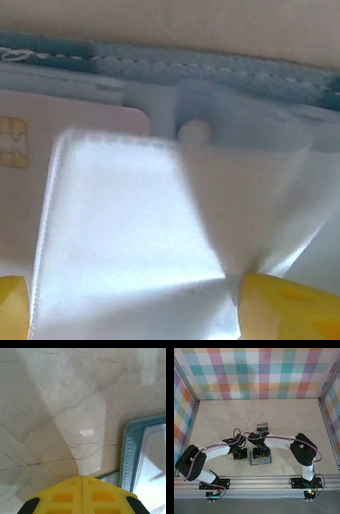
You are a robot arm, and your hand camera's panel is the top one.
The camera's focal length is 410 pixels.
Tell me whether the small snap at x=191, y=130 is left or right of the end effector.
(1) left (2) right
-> 2
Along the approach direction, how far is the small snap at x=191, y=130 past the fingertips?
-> 0.5 cm.
